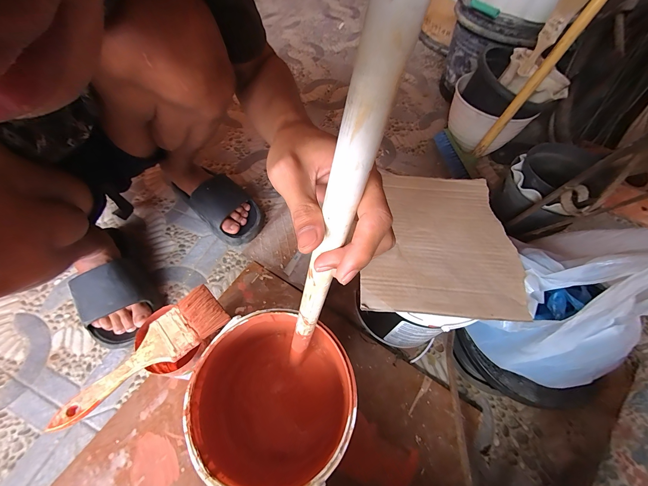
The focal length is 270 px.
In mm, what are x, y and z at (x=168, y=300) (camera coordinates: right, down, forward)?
(-305, 112, 535)

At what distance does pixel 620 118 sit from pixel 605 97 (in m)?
0.066

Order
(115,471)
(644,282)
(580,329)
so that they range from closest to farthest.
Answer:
(644,282)
(580,329)
(115,471)

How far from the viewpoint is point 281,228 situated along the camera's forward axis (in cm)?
61.6

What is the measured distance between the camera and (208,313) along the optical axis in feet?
1.142

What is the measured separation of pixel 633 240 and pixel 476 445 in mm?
361

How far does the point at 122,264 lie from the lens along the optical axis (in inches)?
19.56

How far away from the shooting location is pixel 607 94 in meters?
0.679

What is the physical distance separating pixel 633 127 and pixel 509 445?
2.462 feet

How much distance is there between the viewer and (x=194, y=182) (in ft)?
1.822

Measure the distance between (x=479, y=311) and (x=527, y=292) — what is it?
70 millimetres

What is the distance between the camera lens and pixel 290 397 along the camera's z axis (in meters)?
0.398

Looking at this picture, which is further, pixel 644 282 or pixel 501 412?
pixel 501 412

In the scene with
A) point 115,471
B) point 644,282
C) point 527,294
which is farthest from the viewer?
point 115,471

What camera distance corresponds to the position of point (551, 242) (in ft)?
1.389

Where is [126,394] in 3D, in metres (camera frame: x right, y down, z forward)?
(-0.327, 0.251, 0.452)

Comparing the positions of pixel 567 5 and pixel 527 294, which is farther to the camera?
pixel 567 5

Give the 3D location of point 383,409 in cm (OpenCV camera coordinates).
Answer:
(9.9, 27.5, 45.0)

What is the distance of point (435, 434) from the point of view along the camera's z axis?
17.07 inches

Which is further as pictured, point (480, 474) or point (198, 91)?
point (480, 474)

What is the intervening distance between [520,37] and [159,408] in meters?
1.051

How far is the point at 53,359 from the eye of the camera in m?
0.472

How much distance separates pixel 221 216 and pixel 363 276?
14.18 inches
